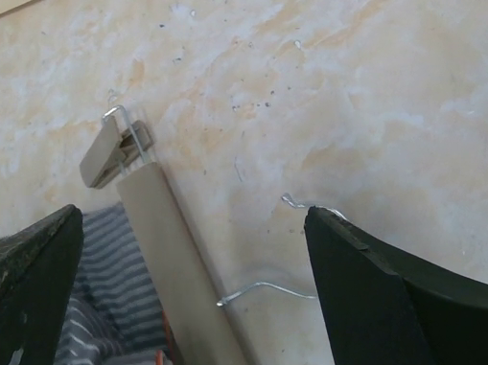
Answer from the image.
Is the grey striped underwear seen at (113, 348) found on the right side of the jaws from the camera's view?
No
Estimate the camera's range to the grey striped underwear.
Looks like 0.234 meters.
